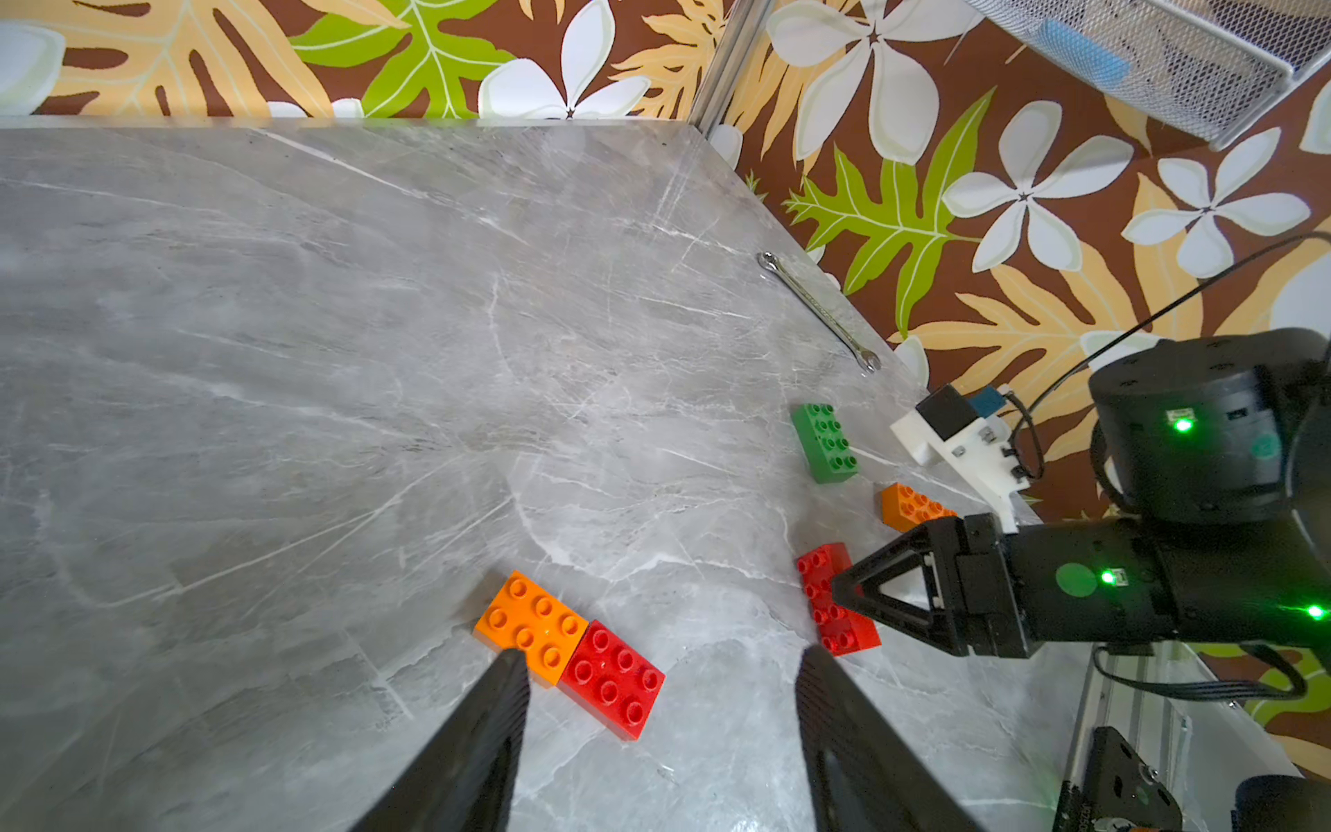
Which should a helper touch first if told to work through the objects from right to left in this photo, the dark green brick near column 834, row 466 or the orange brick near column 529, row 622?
the dark green brick
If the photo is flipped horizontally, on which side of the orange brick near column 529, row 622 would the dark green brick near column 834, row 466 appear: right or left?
left
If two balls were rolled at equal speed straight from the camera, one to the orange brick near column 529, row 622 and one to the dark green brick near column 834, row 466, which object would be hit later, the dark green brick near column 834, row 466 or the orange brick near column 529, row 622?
the dark green brick
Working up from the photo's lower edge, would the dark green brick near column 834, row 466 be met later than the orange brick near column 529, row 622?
yes
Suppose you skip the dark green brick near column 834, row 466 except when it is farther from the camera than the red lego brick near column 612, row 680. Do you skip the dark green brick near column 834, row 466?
no
